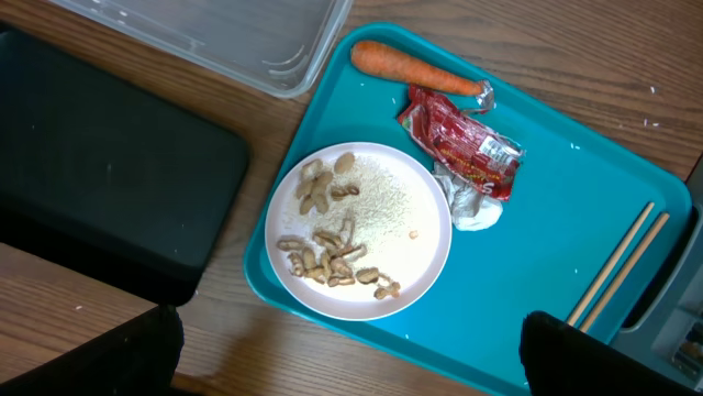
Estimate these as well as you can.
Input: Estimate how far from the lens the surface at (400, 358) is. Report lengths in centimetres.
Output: 41.3 cm.
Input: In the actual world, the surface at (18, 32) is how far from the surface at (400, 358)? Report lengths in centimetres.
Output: 50.2 cm.
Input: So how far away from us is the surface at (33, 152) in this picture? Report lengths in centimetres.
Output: 34.7 cm.
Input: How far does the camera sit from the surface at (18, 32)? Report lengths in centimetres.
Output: 32.5 cm.
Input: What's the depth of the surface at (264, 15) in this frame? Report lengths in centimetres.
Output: 32.9 cm.
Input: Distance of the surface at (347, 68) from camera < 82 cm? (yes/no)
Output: Yes.
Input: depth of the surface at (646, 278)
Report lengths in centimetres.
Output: 39.0 cm.
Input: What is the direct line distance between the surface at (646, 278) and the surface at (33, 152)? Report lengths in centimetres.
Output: 65.4 cm.
